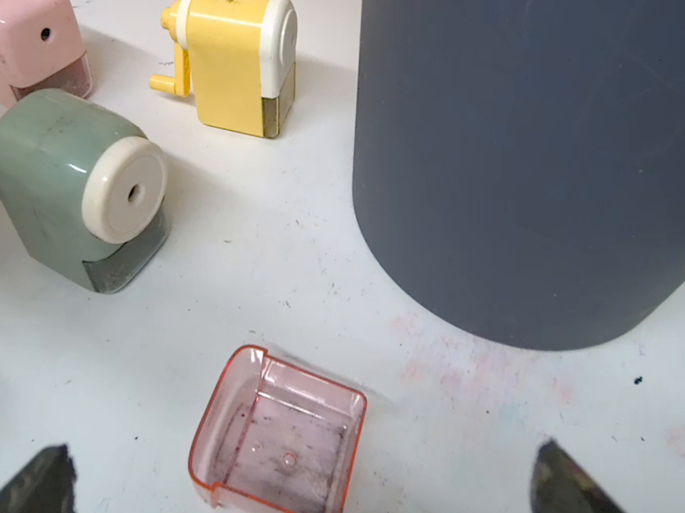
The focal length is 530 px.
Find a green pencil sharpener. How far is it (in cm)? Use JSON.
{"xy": [74, 162], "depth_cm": 23.2}
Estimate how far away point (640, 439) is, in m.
0.243
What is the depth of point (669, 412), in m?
0.253
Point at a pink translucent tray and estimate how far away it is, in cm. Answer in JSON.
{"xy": [277, 433], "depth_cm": 23.9}
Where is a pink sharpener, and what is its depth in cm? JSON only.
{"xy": [11, 15], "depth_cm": 32.3}
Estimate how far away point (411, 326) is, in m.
0.279
